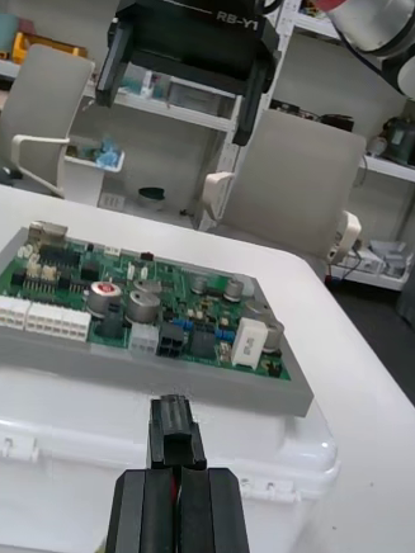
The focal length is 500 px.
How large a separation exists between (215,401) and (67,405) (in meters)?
0.077

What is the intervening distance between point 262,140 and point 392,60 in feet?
4.741

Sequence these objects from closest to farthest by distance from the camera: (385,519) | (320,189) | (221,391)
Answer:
(221,391)
(385,519)
(320,189)

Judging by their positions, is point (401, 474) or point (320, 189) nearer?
point (401, 474)

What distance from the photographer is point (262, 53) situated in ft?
1.146

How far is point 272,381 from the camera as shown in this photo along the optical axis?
27.5 cm

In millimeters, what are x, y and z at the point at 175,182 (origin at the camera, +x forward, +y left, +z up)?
(2883, 185, 552)

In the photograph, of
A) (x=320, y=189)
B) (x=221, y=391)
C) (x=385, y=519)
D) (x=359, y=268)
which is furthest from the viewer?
(x=359, y=268)

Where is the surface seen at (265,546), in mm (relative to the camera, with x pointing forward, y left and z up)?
(310, -36, -165)

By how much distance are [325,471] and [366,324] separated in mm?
2396

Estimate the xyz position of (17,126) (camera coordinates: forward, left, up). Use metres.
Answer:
(1.871, 0.734, 0.581)

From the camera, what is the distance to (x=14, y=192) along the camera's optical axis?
93.4 cm

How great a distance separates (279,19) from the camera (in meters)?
2.423

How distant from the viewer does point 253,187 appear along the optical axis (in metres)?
1.870

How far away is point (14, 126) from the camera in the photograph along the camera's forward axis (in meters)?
1.881

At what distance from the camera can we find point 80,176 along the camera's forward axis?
2.443 metres

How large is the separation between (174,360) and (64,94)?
177.3 cm

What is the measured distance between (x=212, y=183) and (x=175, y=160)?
1.016m

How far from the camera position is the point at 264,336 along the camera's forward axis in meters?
0.274

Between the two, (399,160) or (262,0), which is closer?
(262,0)

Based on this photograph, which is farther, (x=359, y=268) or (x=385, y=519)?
(x=359, y=268)

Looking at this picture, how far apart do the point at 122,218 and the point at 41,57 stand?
132.7cm

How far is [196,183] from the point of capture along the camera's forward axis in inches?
114.21
